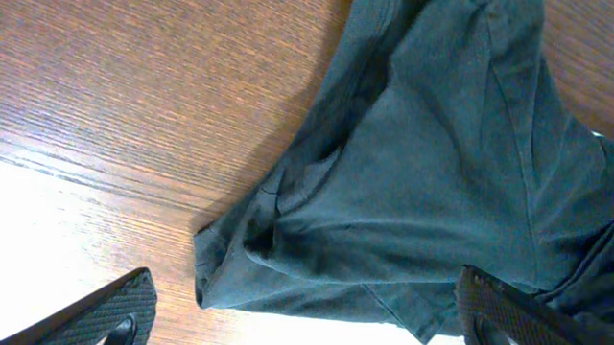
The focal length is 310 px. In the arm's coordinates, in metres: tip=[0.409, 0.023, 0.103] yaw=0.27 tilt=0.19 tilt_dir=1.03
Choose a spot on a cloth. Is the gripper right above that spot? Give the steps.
Cloth: at (442, 172)
Spot straight below the gripper: (283, 177)
Gap right in the picture ≈ 0.098 m
Gap up in the picture ≈ 0.003 m
Picture right, in the arm's axes = (cos(yaw), sin(yaw)) = (cos(0.27), sin(0.27)) = (0.964, 0.267)
Picture up, in the arm's axes = (-sin(yaw), cos(yaw)) = (-0.267, 0.964)
Move = gap right × picture right + gap up × picture up = 0.098 × (0.964, 0.267) + 0.003 × (-0.267, 0.964) = (0.094, 0.029) m
Target = tip + move = (0.409, 0.023) + (0.094, 0.029) = (0.503, 0.052) m
Distance to move = √(0.094² + 0.029²) = 0.098 m
Lined up (within 0.02 m)? 0.098 ≥ 0.02, so no
